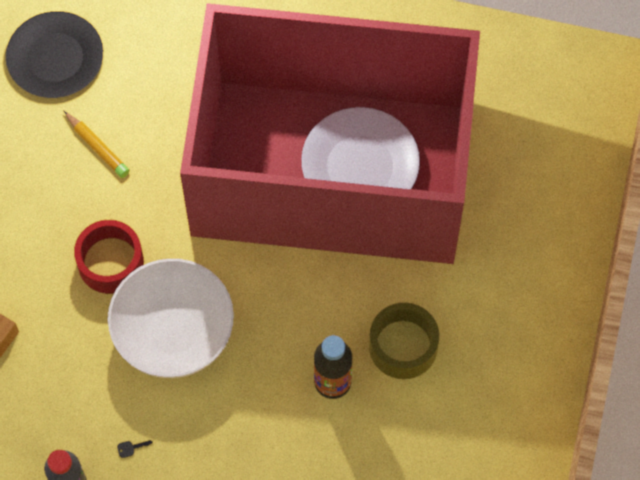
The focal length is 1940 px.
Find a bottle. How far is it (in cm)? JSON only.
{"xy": [63, 466], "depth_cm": 253.7}
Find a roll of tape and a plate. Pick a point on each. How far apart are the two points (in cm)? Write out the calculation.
Roll of tape: pixel (411, 316), depth ≈ 271.4 cm
Plate: pixel (54, 54), depth ≈ 289.4 cm
Offset across the image ≈ 64.9 cm
Depth offset = 289.4 - 271.4 = 18.0 cm
Distance = √(offset across the image² + depth offset²) = √(64.9² + 18.0²) = 67.3 cm
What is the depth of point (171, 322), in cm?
273.2
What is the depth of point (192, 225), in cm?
274.7
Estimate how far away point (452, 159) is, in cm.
282.9
